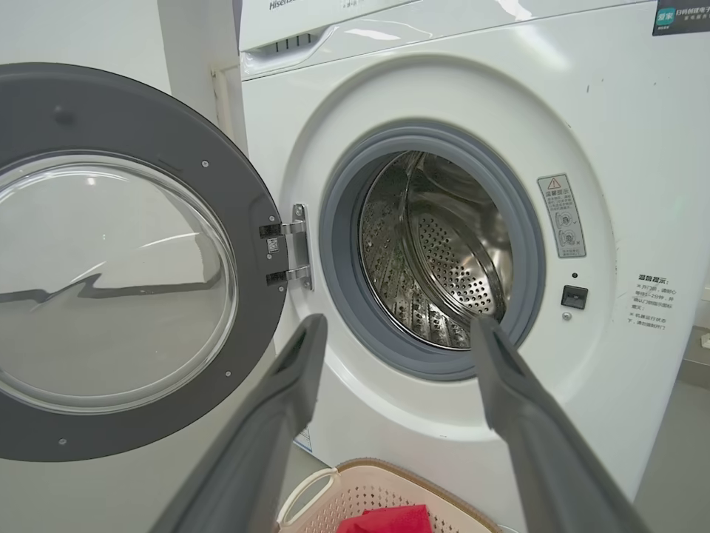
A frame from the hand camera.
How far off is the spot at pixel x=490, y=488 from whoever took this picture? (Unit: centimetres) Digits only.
43.6
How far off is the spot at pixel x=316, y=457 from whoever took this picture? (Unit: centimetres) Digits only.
69.7
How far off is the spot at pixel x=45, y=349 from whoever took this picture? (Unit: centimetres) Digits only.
40.9
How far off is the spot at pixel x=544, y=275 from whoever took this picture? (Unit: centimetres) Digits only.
35.6
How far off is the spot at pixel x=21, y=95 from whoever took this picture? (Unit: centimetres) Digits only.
37.1
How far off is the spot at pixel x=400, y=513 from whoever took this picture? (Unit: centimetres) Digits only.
49.6
